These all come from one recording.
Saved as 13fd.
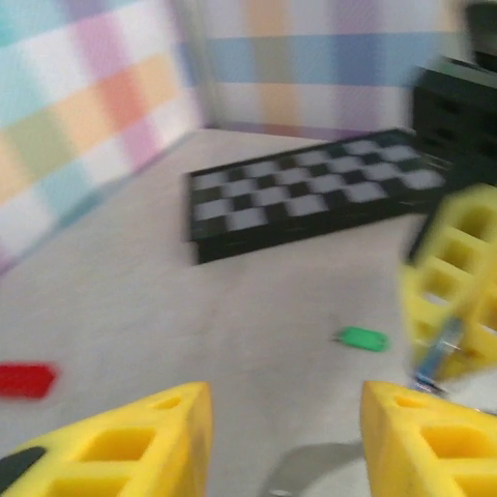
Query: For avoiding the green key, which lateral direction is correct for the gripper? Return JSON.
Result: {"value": "left"}
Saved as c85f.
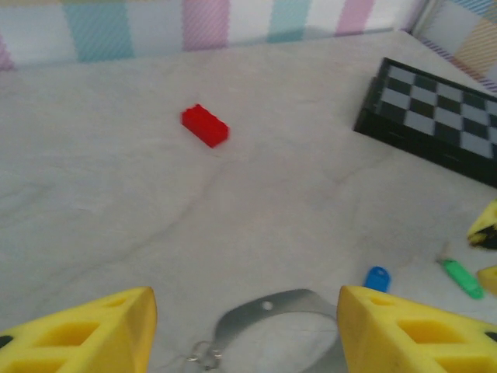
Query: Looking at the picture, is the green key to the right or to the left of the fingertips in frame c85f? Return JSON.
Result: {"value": "right"}
